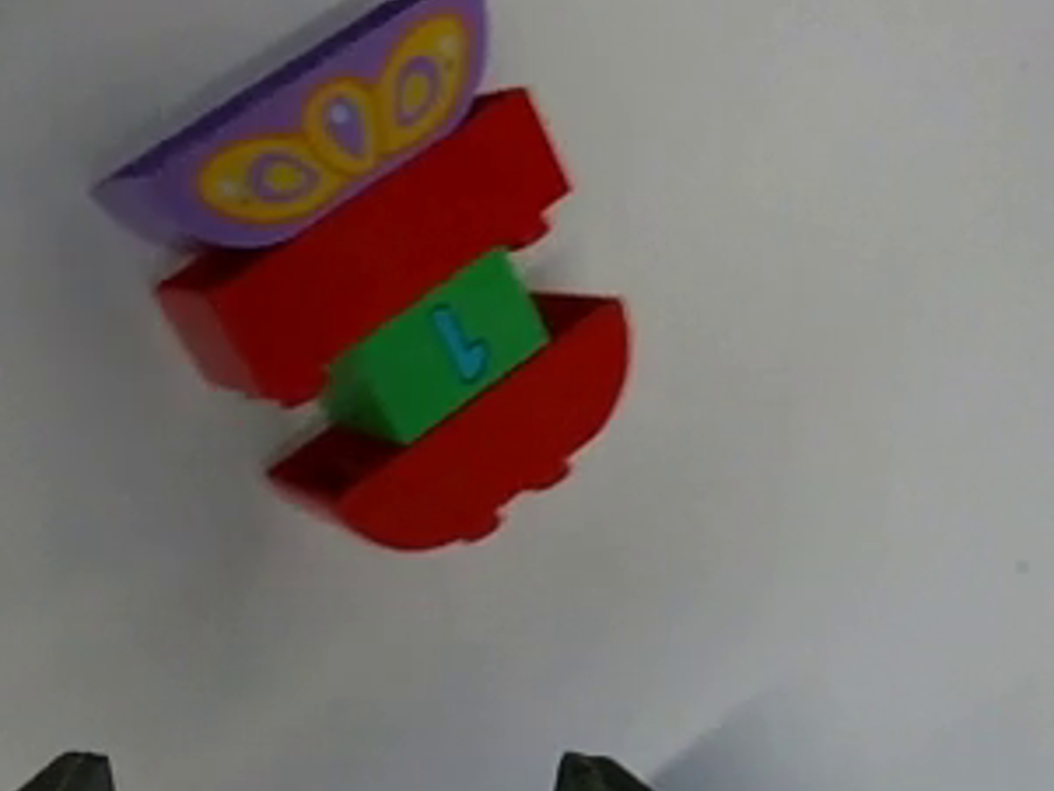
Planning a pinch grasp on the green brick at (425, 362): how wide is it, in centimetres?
2
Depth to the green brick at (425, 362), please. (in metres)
0.22
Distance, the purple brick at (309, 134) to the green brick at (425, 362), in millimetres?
40
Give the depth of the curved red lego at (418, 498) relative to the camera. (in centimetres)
23
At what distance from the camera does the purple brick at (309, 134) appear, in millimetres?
208
